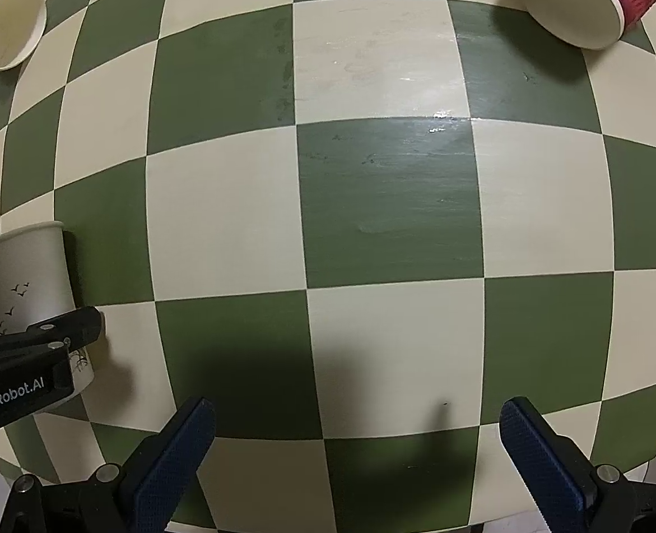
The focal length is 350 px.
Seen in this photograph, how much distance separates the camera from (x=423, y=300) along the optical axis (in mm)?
180

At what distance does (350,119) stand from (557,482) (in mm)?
181

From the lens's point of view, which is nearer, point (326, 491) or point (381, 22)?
point (381, 22)

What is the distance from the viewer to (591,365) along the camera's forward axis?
0.17m

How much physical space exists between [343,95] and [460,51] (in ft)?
0.25

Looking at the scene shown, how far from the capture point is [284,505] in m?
0.20

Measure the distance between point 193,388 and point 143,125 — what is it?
17.4 cm

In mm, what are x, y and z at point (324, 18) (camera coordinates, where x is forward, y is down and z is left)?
(166, -150, 7)

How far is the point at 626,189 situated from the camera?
0.510 ft

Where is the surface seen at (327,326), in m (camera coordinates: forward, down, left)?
(0.186, 0.033, 0.000)

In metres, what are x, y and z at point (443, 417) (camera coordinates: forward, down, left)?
(0.184, 0.091, -0.069)

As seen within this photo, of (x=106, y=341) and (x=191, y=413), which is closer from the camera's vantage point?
(x=191, y=413)

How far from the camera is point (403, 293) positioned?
7.10 inches

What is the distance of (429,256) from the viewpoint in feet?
0.58

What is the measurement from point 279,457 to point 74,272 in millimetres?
201

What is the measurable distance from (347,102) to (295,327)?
0.416 feet

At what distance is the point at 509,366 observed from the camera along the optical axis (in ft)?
0.58

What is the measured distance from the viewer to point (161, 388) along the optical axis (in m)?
0.20

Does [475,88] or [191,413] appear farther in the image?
[475,88]

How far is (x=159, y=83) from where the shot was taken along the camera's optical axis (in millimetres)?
185

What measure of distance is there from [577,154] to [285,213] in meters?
0.18
